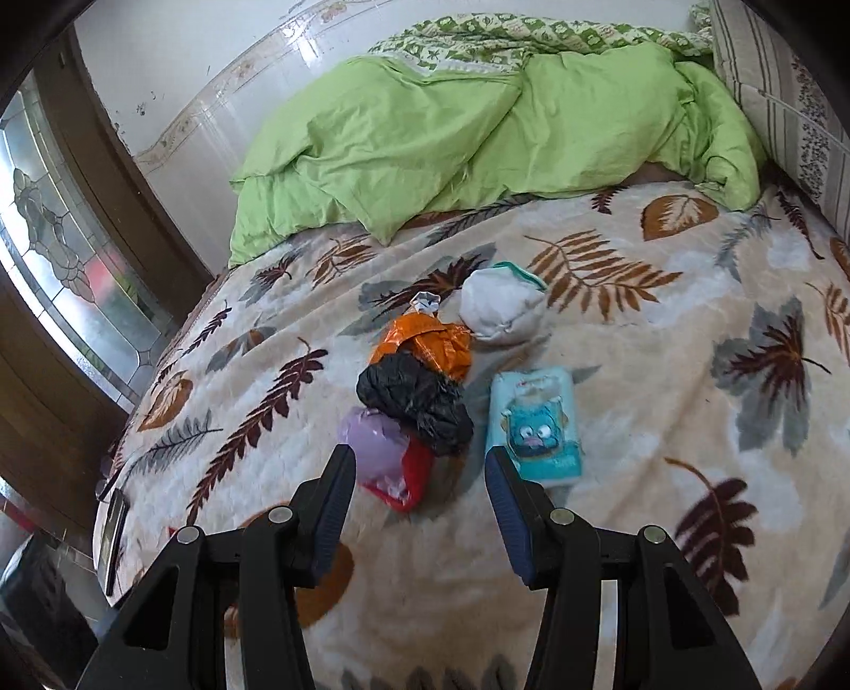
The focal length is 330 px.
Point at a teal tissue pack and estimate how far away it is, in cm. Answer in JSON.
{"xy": [536, 425], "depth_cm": 18.1}
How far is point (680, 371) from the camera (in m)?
0.166
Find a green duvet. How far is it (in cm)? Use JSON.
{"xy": [478, 132], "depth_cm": 37.9}
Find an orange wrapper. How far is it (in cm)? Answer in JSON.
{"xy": [425, 345], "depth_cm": 21.4}
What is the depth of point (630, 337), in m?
0.209
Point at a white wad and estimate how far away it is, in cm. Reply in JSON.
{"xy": [498, 307], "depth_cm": 21.8}
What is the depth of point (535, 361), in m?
0.231
